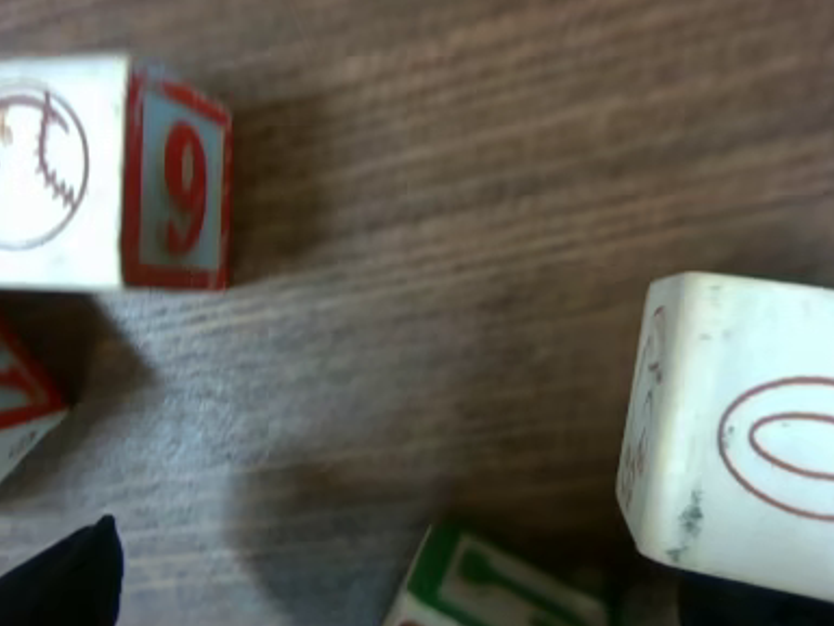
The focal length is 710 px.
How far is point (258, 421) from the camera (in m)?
0.115
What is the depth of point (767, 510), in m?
0.070
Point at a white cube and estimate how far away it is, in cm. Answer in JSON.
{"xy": [72, 176], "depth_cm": 8.7}
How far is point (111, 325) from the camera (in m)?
0.120
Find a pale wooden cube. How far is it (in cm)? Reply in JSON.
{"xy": [819, 401], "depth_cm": 6.9}
